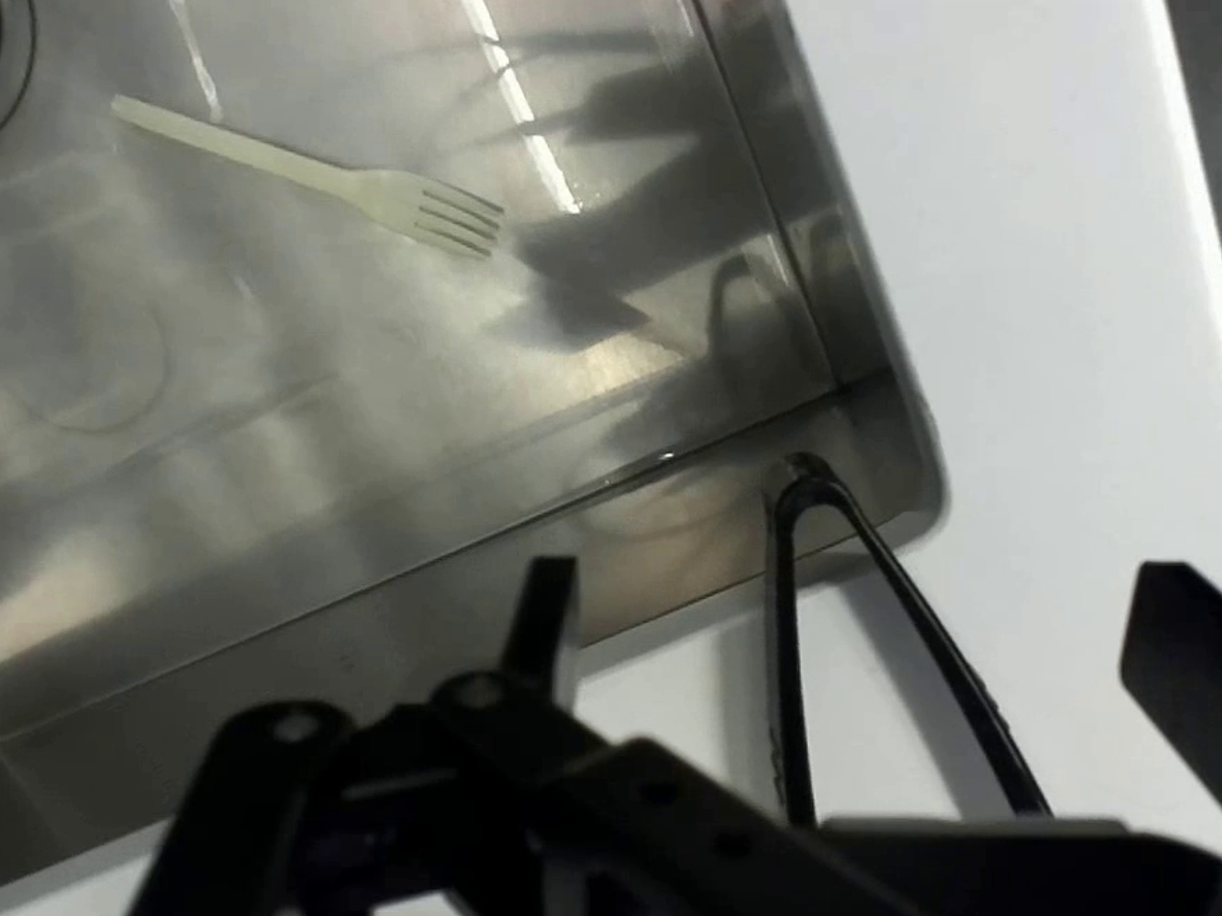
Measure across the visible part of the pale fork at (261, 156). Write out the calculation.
Physical size ≈ 15.5 cm
Endpoints: (113, 107), (500, 236)
Size in pixels = √((500 − 113)² + (236 − 107)²) = 408 px
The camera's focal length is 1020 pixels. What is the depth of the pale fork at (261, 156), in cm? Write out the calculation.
Distance = focal length × physical size ÷ size in pixels = 1020 × 15.5 ÷ 408 = 38.8 cm
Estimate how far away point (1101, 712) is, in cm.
30.5
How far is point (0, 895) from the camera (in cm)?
31.1
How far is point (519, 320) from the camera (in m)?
0.431
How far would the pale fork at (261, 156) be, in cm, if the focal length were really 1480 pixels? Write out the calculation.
Distance = focal length × physical size ÷ size in pixels = 1480 × 15.5 ÷ 408 = 56.2 cm
